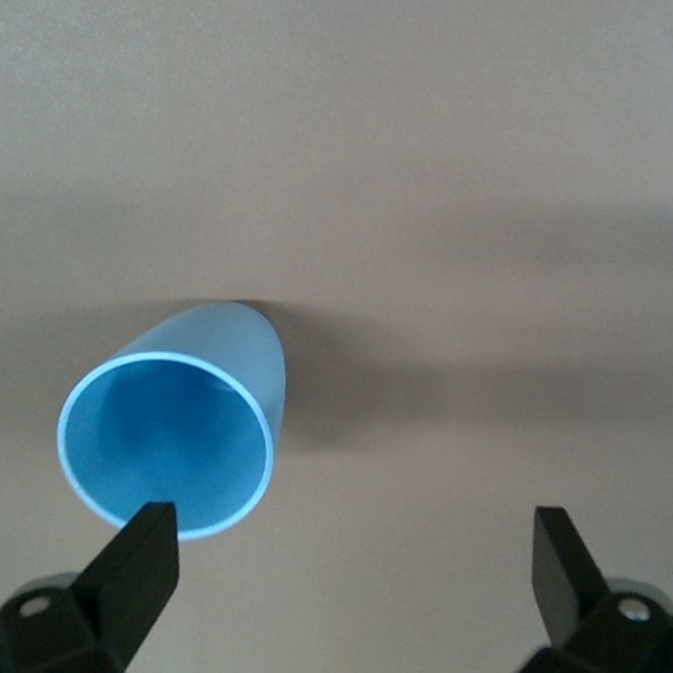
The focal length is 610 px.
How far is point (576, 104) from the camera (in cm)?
29.3
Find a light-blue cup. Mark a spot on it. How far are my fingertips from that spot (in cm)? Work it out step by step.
Where the fingertips would meet: pixel (361, 520), depth ≈ 16.4 cm
Light-blue cup: pixel (174, 421), depth ≈ 29.6 cm
Forward = object depth - fingertip depth = 29.6 - 16.4 = 13.2 cm
Right of the fingertips ≈ -10.0 cm
Down from the fingertips ≈ 0.0 cm
Straight-line distance = √(forward² + right² + down²) = √(13.2² + (-10.0)² + 0.0²) = 16.6 cm
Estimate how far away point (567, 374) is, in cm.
33.4
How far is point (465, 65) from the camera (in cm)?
28.6
